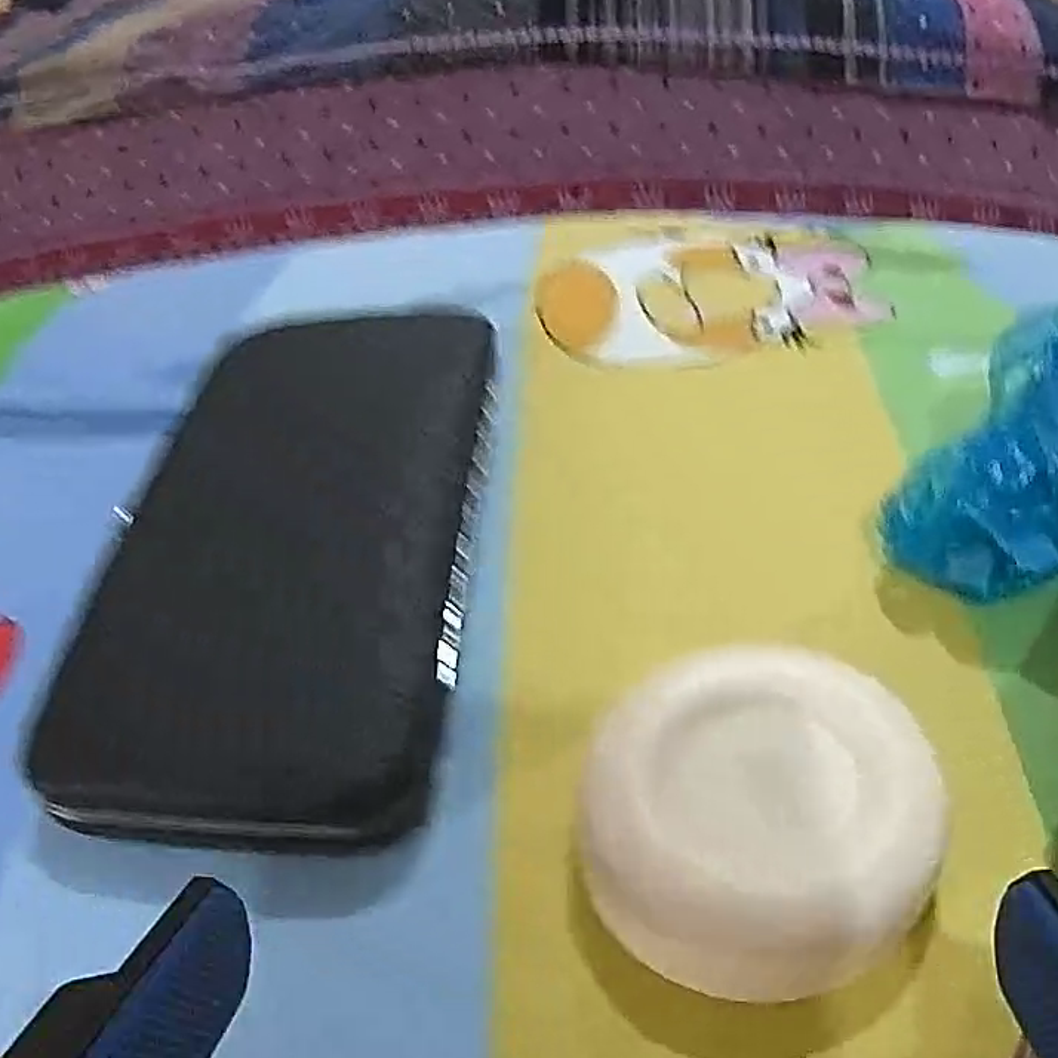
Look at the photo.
- Would turning the camera right swing it away from or toward the white round lid?
- toward
- To put the white round lid at the image centre by turning the camera, should the camera turn left or right?
- right
